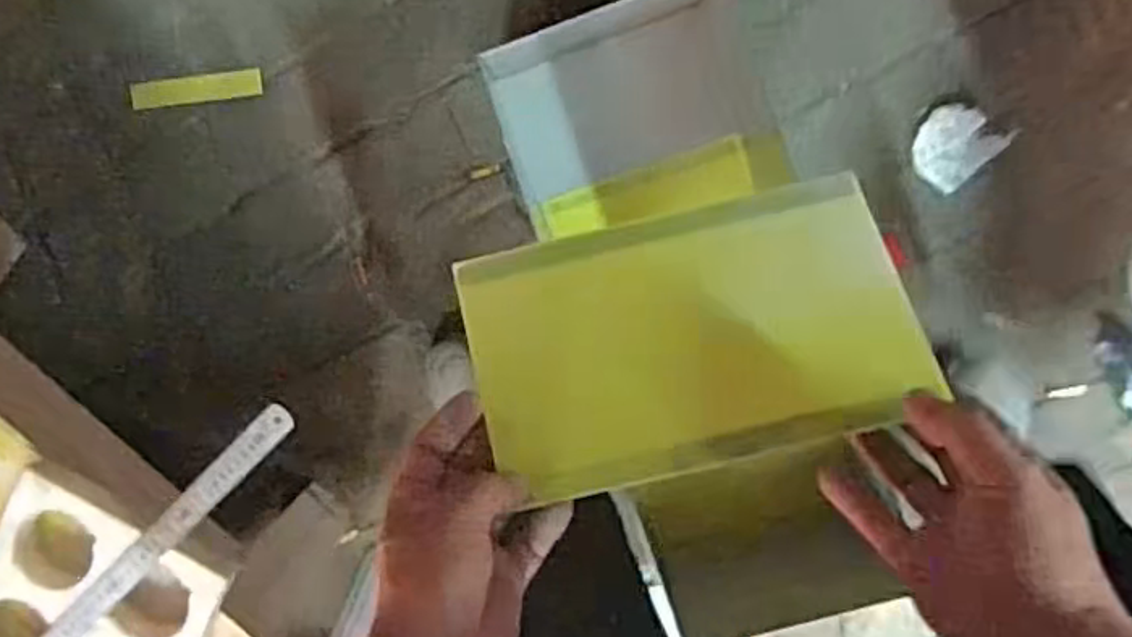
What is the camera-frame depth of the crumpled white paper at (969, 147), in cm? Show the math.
Edges: (981, 108), (925, 183)
Physical size parallel to the image plane ≈ 11.2 cm
Size in pixels = √((981 − 925)² + (183 − 108)²) = 94 px
Focal length ≈ 970 px
Distance from the camera = focal length × physical size ÷ size in pixels = 970 × 11.2 ÷ 94 = 115.6 cm
